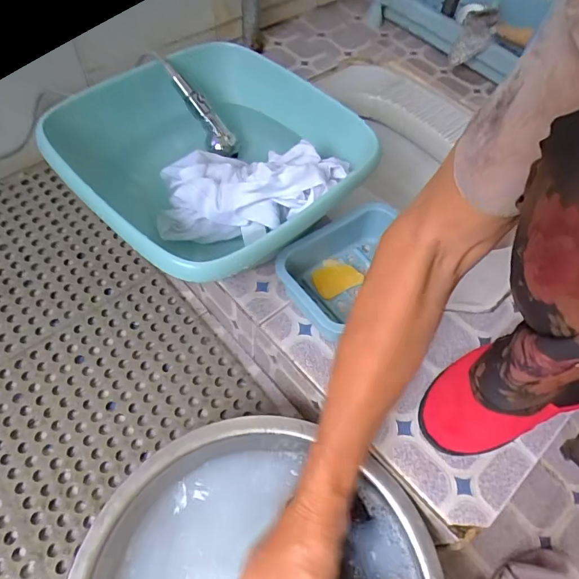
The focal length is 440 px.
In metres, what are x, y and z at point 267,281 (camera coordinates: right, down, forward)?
(-0.027, -0.009, 0.535)

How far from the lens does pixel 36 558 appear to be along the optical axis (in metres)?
0.453

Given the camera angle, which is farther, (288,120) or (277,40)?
(277,40)

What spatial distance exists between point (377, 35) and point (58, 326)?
0.747 m

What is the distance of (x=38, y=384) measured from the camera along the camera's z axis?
54.4 centimetres

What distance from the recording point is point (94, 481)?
49.6cm

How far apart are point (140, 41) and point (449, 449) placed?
898 mm

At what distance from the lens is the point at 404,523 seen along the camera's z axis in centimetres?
42.2

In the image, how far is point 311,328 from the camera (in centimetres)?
51.0

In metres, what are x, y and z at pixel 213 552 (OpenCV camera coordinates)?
(-0.074, 0.254, 0.425)

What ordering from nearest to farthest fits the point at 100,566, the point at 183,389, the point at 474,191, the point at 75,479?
1. the point at 474,191
2. the point at 100,566
3. the point at 75,479
4. the point at 183,389

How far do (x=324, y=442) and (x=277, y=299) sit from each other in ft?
0.719

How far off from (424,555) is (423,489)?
5.6 centimetres

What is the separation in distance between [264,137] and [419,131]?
286mm

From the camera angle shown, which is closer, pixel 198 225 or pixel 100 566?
pixel 100 566

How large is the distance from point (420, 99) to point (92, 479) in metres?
0.764

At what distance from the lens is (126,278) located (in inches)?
24.76

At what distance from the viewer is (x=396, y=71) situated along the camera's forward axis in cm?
79.0

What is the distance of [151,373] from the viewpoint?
0.567 m

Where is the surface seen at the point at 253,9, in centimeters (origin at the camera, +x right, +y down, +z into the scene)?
(-5.9, -46.0, 72.4)

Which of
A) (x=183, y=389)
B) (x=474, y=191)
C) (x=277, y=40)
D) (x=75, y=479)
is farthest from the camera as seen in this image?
(x=277, y=40)

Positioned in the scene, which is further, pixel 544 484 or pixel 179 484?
pixel 544 484

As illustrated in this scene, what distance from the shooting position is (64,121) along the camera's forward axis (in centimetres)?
51.5
